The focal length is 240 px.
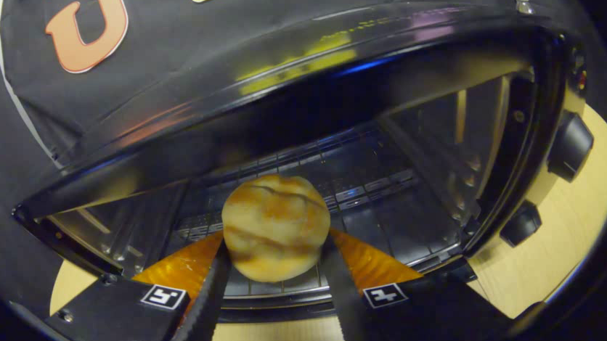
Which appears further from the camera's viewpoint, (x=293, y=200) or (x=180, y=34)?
(x=180, y=34)

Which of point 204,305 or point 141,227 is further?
point 141,227

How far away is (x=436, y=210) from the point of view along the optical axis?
170 millimetres

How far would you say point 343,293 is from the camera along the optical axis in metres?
0.09

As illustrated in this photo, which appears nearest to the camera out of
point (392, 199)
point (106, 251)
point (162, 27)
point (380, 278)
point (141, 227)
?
point (380, 278)

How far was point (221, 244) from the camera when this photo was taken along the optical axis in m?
0.12

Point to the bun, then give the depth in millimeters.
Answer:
[276,228], 118 millimeters

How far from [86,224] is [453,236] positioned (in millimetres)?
263

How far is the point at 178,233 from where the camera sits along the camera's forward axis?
8.01 inches

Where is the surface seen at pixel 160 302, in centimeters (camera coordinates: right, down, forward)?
(-4.8, 5.7, 5.8)

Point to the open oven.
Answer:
(316, 116)

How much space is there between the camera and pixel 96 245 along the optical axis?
106mm

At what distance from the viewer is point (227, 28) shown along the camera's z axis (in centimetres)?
44.9

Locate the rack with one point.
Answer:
(360, 180)

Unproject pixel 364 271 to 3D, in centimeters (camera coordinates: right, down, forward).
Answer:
(3.0, 5.5, 9.8)

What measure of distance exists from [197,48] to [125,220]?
515mm

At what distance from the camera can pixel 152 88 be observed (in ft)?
1.52

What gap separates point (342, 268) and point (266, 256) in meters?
0.04

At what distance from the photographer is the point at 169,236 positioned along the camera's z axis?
0.624ft

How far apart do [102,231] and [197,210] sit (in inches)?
5.07
